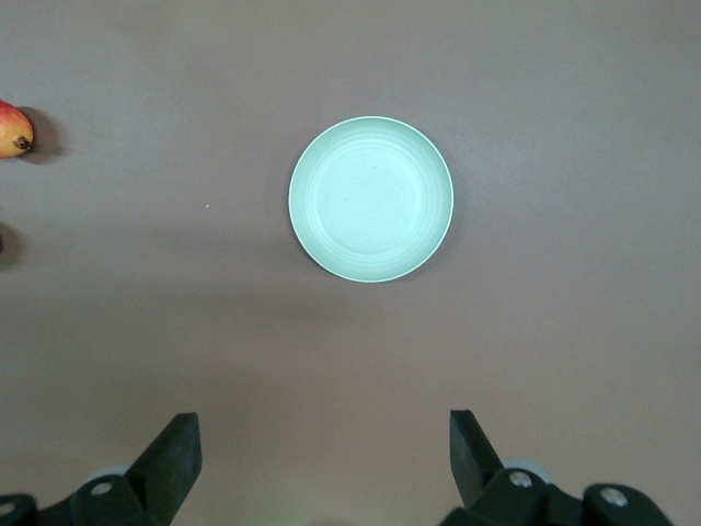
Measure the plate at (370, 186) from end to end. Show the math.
True size ≈ 22.6 cm
Edge pixels: (371, 116), (371, 282)
Size in pixels = 282 - 116 = 166 px
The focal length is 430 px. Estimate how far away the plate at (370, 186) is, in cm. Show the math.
Depth = focal length · true size / size in pixels = 430 · 22.6 / 166 = 58.5 cm
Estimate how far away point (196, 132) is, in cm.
60.2
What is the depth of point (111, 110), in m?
0.604
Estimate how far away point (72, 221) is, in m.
0.632
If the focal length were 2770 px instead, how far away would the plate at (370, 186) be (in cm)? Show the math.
Depth = focal length · true size / size in pixels = 2770 · 22.6 / 166 = 377.1 cm
